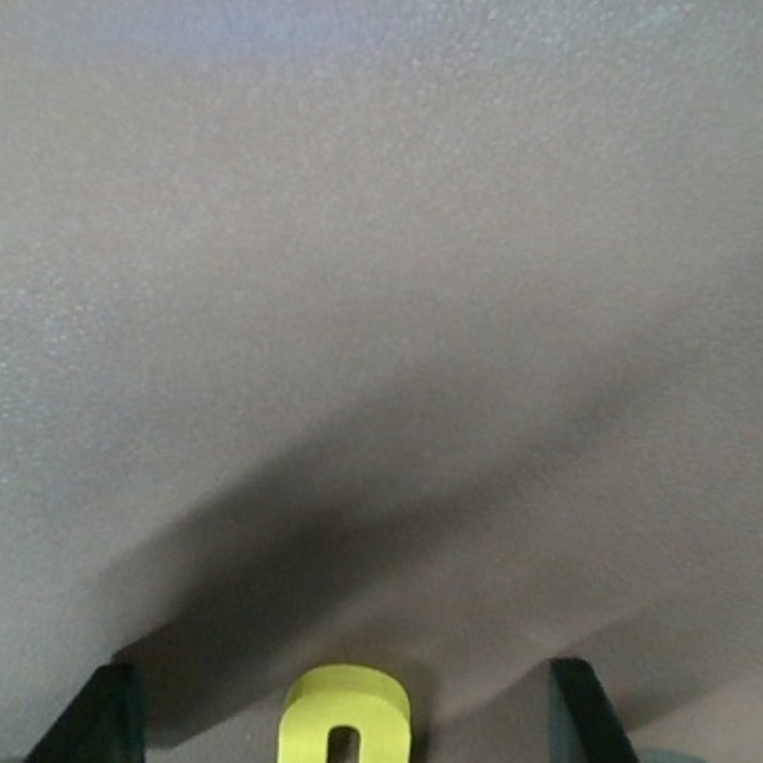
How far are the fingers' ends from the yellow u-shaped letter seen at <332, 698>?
23mm.
